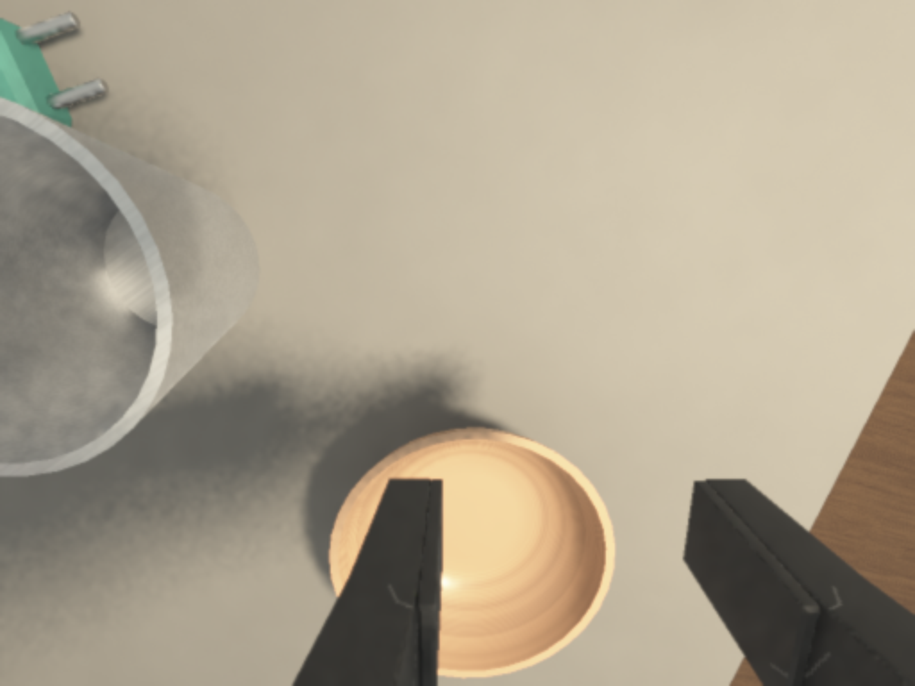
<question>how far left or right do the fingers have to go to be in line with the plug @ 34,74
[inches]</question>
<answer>5.9 in to the left.</answer>
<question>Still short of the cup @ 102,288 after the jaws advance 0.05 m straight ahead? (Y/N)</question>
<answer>Y.</answer>
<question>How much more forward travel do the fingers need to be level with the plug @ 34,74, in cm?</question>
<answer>Approx. 8.8 cm.</answer>
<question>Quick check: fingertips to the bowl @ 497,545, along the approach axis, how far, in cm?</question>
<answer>Approx. 9.6 cm.</answer>
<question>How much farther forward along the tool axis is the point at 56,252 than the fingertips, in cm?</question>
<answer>Approx. 7.6 cm.</answer>
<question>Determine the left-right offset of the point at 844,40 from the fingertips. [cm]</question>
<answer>10.8 cm to the right.</answer>
